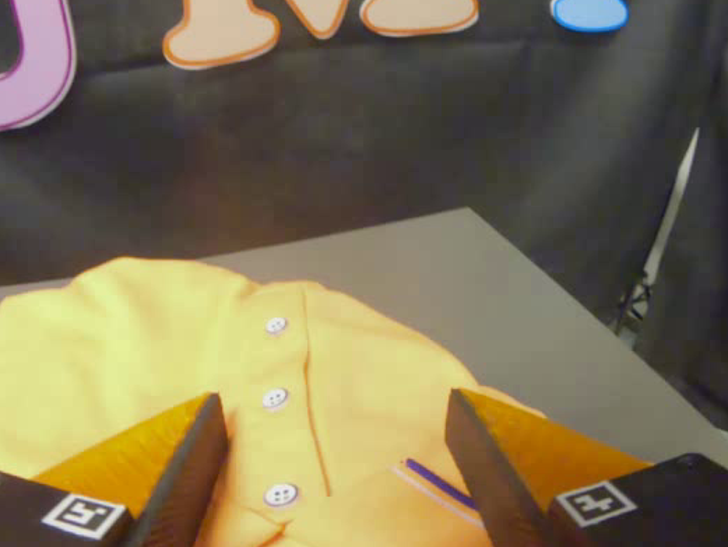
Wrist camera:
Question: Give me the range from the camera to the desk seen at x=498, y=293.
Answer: 24.2 cm from the camera.

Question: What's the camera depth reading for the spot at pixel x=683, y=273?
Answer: Its depth is about 89.0 cm.

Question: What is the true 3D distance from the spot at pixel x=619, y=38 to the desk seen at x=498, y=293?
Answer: Estimated: 54.3 cm.

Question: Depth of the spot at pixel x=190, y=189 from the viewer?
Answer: I'd say 48.8 cm.

